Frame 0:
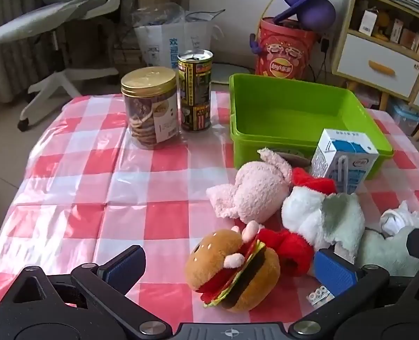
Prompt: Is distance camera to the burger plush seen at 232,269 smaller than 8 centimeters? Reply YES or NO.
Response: NO.

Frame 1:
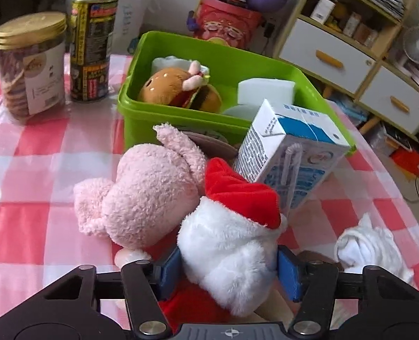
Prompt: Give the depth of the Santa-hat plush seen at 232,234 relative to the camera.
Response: 12.1 centimeters or so.

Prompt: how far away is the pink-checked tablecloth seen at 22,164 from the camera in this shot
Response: Maybe 20.6 centimeters.

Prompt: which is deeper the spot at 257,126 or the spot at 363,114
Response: It would be the spot at 363,114.

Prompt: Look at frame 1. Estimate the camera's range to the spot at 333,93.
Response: The spot at 333,93 sits about 105.9 centimeters away.

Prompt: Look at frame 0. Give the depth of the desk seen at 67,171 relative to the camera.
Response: Looks like 37.4 centimeters.

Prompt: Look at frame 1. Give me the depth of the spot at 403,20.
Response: Around 67.1 centimeters.

